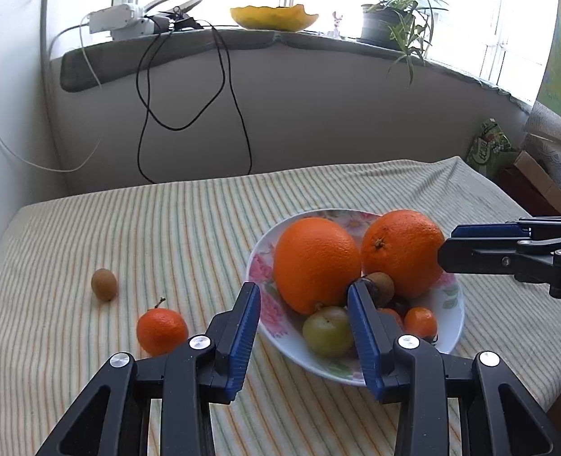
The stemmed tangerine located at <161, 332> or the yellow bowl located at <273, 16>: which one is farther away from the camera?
Probably the yellow bowl.
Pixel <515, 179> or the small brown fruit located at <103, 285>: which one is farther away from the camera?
Probably pixel <515, 179>.
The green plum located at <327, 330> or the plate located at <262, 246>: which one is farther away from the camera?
Probably the plate.
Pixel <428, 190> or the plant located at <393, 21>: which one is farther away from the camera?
Probably the plant located at <393, 21>.
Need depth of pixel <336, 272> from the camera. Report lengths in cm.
Estimated at 17.2 centimeters.
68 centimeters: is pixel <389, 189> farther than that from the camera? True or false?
false
